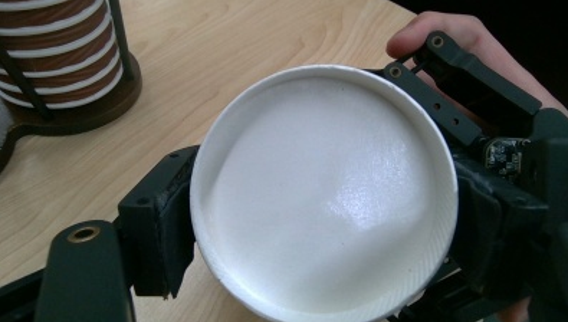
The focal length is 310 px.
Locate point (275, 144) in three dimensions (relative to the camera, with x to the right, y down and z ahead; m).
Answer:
(-0.002, -0.005, 0.088)

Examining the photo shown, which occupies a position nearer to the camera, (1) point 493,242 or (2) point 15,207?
(1) point 493,242

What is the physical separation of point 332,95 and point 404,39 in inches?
3.05

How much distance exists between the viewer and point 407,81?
13.7cm

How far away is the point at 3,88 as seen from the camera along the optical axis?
19.4 cm

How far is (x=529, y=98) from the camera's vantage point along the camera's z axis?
12.8 centimetres

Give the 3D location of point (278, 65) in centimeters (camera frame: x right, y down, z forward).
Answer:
(-0.6, -9.6, 31.4)

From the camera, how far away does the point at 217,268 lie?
80 mm

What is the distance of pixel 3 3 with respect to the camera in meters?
0.151

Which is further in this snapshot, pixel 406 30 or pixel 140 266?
pixel 406 30

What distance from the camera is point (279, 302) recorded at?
0.080 m

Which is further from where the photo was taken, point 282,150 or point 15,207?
point 15,207

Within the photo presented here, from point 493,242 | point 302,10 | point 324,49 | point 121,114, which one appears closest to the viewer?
point 493,242

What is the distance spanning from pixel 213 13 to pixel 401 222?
0.341m

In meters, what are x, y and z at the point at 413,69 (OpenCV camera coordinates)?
(0.060, -0.042, 0.144)

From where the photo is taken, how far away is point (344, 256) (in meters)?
0.081

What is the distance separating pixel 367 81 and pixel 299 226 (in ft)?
0.142

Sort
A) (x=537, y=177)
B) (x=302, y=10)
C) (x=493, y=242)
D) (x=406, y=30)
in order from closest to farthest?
(x=493, y=242) < (x=537, y=177) < (x=406, y=30) < (x=302, y=10)

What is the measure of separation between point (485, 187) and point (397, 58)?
0.291 feet

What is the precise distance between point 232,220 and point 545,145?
0.361 ft

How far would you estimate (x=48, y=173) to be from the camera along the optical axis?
200 mm

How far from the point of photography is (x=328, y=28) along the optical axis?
1.238 ft

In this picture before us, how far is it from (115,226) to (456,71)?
13.9 cm
